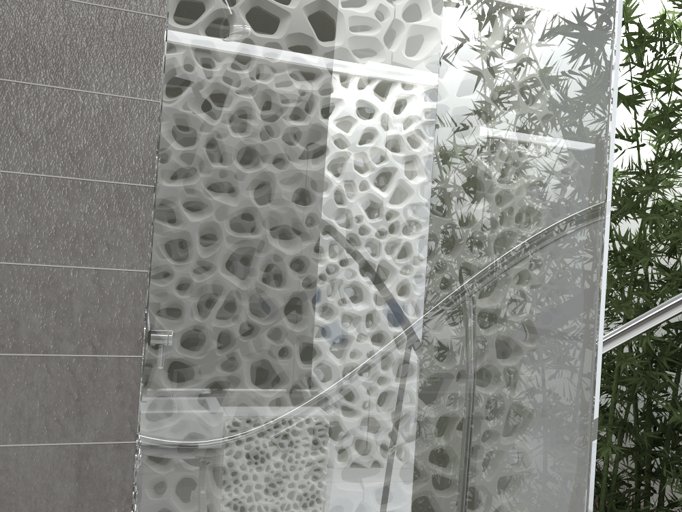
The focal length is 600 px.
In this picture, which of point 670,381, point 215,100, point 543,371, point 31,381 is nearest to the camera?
point 31,381

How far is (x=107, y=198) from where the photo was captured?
0.93 metres

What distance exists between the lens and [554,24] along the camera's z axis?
1186mm

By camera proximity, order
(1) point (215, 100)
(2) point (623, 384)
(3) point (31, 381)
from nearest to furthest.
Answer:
(3) point (31, 381) < (1) point (215, 100) < (2) point (623, 384)

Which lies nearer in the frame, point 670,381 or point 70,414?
point 70,414

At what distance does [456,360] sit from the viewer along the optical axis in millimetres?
1121

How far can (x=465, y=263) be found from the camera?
113cm

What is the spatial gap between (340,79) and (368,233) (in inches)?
10.6

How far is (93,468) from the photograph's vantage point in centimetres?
92

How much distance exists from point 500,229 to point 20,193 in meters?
0.82

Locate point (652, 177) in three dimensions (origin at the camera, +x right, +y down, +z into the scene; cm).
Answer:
(166, -42, 323)

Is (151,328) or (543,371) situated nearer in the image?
(151,328)

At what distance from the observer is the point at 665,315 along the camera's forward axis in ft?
6.76

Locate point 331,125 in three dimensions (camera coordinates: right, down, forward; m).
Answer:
(-0.02, -0.22, 1.04)

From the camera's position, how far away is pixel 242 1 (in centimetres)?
99

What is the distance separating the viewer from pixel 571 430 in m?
1.20

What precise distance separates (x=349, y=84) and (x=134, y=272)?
480 mm

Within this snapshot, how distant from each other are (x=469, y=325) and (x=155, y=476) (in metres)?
0.60

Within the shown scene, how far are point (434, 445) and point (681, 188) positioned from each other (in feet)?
14.0

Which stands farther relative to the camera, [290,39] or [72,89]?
[290,39]

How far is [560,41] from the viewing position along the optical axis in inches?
46.9

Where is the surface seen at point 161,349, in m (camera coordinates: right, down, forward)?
(-0.28, 0.15, 0.95)

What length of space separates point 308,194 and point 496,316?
1.41 feet
